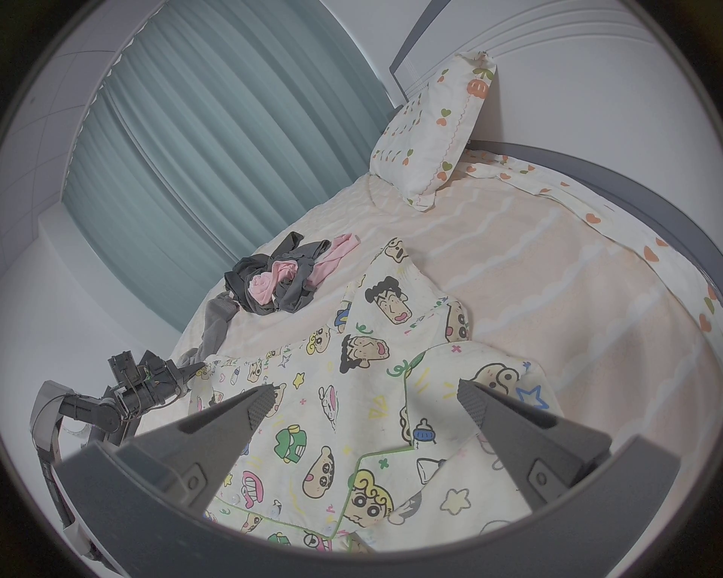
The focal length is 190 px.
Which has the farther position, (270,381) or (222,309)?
(222,309)

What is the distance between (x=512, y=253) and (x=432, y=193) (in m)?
0.27

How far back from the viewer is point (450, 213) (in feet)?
1.08

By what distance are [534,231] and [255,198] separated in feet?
5.13

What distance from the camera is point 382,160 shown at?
0.64 m

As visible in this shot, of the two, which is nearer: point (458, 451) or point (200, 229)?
point (458, 451)

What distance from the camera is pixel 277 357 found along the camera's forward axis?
0.30m

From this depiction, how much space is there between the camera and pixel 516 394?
0.12 meters

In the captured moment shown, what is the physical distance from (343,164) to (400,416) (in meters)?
1.46

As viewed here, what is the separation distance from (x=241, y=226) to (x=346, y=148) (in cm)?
98.9

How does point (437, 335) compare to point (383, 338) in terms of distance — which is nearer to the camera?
point (437, 335)

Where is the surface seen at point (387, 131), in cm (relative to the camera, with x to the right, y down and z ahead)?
(11.3, -68.0, 69.4)

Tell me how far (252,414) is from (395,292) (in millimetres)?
185

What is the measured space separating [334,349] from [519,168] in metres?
0.52

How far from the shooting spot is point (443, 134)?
33.1 centimetres

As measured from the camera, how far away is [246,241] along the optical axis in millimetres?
1434

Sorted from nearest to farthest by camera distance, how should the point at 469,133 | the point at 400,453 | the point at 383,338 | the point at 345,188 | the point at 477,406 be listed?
the point at 477,406, the point at 400,453, the point at 383,338, the point at 469,133, the point at 345,188

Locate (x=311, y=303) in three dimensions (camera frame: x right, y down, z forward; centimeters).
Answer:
(-9.4, 2.6, 36.3)

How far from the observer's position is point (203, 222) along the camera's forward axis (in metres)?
1.27

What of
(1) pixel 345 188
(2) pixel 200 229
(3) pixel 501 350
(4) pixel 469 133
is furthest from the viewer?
(2) pixel 200 229

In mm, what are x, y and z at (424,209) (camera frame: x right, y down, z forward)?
(135, -170, 382)

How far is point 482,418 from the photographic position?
0.07m

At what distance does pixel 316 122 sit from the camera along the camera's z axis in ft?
3.31
